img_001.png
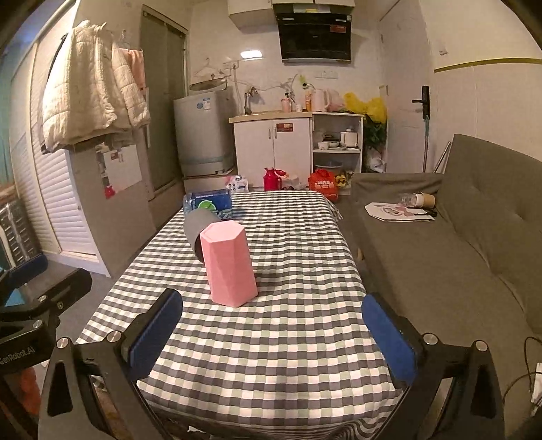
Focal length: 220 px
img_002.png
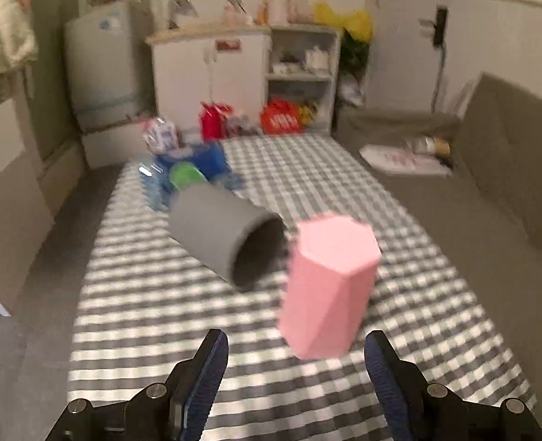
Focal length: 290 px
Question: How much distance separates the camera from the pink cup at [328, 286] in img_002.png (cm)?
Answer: 15.3 cm

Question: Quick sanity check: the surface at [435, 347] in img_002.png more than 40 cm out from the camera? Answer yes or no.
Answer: no

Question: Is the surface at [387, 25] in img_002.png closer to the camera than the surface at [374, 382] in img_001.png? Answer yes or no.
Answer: no

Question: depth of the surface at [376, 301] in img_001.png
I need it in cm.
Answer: 8.7 cm

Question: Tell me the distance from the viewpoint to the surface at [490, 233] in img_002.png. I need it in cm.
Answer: 65.9 cm

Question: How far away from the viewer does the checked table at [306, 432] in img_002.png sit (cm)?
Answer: 15.0 cm

